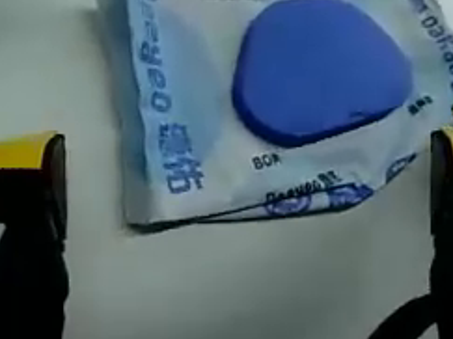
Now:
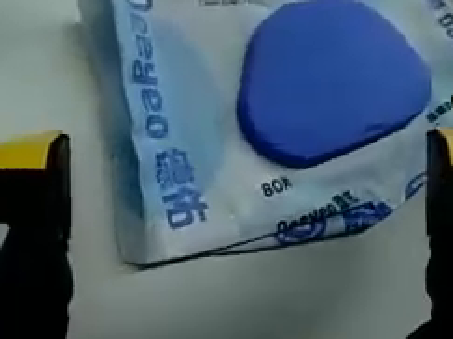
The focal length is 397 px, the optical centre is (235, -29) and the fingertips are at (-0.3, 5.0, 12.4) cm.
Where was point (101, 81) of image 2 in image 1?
[112, 60]
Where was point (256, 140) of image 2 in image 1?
[249, 120]
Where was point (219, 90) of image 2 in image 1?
[217, 73]
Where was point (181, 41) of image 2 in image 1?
[184, 29]
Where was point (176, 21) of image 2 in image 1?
[180, 11]
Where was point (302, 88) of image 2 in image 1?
[292, 75]
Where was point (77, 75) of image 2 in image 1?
[90, 56]
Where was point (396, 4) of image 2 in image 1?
[383, 6]
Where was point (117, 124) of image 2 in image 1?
[125, 97]
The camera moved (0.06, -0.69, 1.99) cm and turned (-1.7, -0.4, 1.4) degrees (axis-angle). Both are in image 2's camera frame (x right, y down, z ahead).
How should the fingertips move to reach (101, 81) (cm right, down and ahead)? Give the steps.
Match in image 1: (112, 60)
Lens distortion: large, but it has little effect on this depth
With the camera's turn undone = (112, 60) rotated by (1.7, 0.4, -1.4) degrees = (118, 50)
Parallax in y = 50 − 81 = -31 px
Pixels from centre = 50 − (-29) = 79 px
Depth = (focal length × move down − pixels from centre × move ahead) / parallax = (397 × (-0.69) − 79 × 1.99) / (-31) = (-273.93 − 157.21) / (-31) = -431.14 / (-31) = 13.9 cm
Right of the camera ≈ -5.1 cm
Down from the camera ≈ 4.1 cm
Offset = (right, down, depth) − fingertips = (-5.1, 4.1, 13.9) − (-0.3, 5.0, 12.4) = (-4.8, -0.9, 1.5) cm
Between the fingers? maybe
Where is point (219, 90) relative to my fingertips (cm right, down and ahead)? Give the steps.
Match in image 1: (217, 73)
Lens distortion: small
With the camera's turn undone = (217, 73) rotated by (1.7, 0.4, -1.4) degrees = (222, 61)
Parallax in y = 61 − 90 = -29 px
Pixels from centre = 61 − (-29) = 90 px
Depth = (focal length × move down − pixels from centre × move ahead) / parallax = (397 × (-0.69) − 90 × 1.99) / (-29) = (-273.93 − 179.1) / (-29) = -453.03 / (-29) = 15.6 cm
Right of the camera = (x − centre x) × depth / focal length = (219 − 235) × 15.6 / 397 = -0.6 cm
Down from the camera = (y − centre y) × depth / focal length = (90 − (-29)) × 15.6 / 397 = 4.7 cm
Offset = (right, down, depth) − fingertips = (-0.6, 4.7, 15.6) − (-0.3, 5.0, 12.4) = (-0.3, -0.3, 3.2) cm
Between the fingers? no
